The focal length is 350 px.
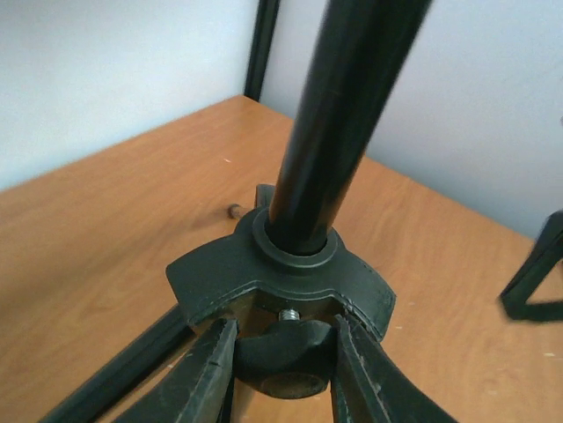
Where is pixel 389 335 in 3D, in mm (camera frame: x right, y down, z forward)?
(116, 128, 359)

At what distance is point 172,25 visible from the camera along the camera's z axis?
483 mm

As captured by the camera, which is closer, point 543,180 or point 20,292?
point 20,292

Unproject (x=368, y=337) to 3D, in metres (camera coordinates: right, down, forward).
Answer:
(0.019, 0.027, 0.074)

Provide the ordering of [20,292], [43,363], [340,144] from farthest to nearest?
[20,292]
[43,363]
[340,144]

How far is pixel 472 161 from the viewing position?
1.907 feet

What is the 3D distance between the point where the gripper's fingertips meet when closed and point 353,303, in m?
0.022

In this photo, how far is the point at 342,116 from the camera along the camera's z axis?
7.0 cm

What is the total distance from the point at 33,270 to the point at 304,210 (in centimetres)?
34.1

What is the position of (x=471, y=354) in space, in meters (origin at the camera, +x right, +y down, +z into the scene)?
(0.207, 0.152, 0.365)

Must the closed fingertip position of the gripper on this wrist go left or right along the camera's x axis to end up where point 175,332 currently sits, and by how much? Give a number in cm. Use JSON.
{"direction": "left", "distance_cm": 3.1}

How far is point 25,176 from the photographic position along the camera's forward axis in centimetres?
40.6

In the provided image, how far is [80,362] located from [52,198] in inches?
8.15

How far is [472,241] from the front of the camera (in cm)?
51.5

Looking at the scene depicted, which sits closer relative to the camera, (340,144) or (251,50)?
(340,144)

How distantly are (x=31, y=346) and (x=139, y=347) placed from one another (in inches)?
9.73

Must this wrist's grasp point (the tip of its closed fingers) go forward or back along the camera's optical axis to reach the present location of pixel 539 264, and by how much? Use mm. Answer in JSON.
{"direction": "forward", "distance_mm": 101}

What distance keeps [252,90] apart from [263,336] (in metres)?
0.710

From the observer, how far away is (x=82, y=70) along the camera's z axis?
1.321 ft

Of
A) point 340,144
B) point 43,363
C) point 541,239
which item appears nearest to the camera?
point 340,144

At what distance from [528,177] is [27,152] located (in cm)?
70.9

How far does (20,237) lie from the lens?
347 millimetres

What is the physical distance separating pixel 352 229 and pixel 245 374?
42.3 centimetres

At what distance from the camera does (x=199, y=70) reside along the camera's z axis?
0.577 m

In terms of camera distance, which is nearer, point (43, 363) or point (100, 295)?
point (43, 363)

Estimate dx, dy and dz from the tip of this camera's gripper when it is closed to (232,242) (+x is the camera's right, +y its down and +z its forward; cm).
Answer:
(-1.5, -2.6, 0.4)

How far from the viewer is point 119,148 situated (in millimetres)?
487
